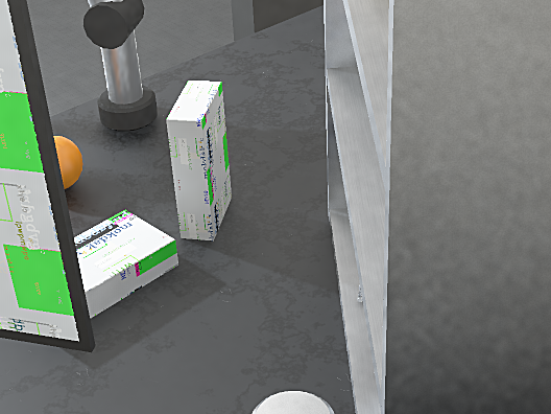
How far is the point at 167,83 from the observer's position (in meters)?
1.513

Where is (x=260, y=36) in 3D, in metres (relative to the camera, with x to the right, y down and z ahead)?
(-0.024, -0.271, 1.631)

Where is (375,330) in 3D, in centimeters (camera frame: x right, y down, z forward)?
(7.2, 9.0, 74.2)

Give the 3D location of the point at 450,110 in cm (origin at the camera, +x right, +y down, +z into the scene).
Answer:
(9.2, -5.1, 54.3)

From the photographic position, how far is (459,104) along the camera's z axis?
0.541 metres

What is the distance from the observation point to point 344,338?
1.032 meters

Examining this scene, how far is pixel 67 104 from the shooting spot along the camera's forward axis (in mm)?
2769

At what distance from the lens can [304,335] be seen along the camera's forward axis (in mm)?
1039

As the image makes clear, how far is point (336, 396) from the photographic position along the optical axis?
3.165 feet

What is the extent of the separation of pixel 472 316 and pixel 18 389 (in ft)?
1.756

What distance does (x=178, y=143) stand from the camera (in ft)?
3.649

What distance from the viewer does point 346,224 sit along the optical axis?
116.6cm

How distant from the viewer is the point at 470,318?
625 millimetres
